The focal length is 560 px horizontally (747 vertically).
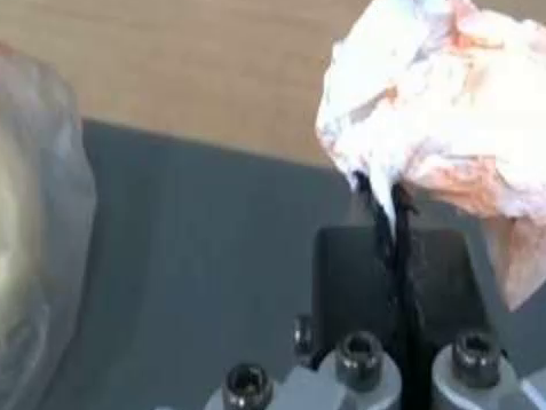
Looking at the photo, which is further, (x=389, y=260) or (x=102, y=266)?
(x=102, y=266)

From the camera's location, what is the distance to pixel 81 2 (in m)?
0.318

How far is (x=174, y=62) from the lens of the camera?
0.300 m

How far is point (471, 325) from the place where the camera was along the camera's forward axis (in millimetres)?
100

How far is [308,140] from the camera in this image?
0.280 meters

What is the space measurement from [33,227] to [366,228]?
11.2 cm

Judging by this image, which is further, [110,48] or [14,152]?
[110,48]

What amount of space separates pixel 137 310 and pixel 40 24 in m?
0.147

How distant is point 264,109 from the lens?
288 millimetres

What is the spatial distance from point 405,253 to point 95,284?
151 millimetres

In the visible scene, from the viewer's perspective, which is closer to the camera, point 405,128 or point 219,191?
point 405,128

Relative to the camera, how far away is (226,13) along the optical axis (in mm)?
324

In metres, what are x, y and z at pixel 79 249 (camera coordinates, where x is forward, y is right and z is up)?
(0.205, -0.067, -0.012)

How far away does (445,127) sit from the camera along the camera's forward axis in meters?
0.116

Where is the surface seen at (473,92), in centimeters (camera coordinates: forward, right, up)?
(11.8, 4.4, 1.8)

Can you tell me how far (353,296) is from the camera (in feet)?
0.361

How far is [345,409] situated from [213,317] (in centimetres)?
15.0

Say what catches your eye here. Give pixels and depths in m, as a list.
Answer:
- crumpled tissue [480,132]: 0.115 m
